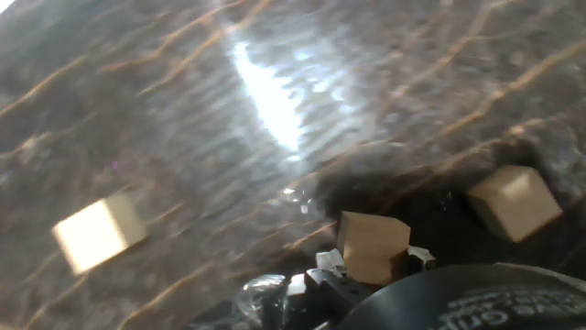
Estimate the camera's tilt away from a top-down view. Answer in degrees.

3°

